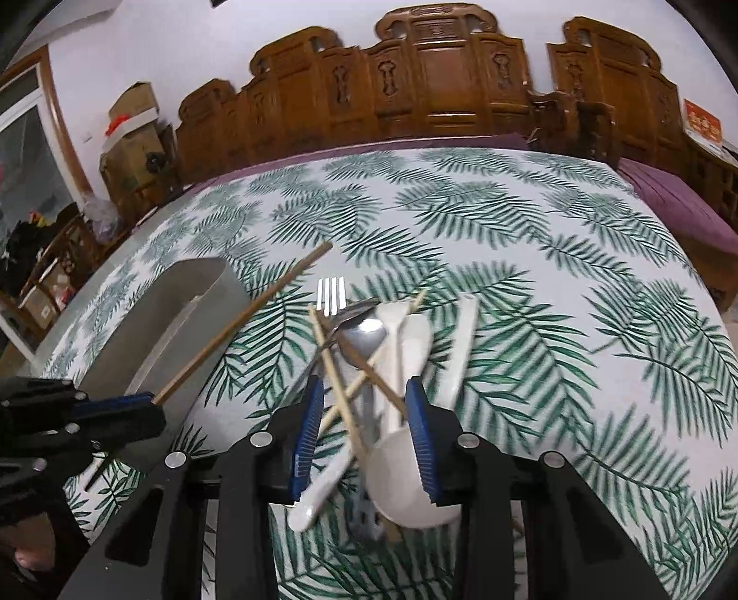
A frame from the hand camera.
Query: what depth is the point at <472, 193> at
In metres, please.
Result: 0.360
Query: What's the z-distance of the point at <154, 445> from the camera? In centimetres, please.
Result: 15.5
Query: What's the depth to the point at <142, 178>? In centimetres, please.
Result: 136.4
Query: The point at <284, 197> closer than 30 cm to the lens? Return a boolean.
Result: false
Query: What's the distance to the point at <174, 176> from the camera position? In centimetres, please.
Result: 156.5
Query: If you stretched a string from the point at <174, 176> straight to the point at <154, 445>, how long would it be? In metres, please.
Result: 2.096
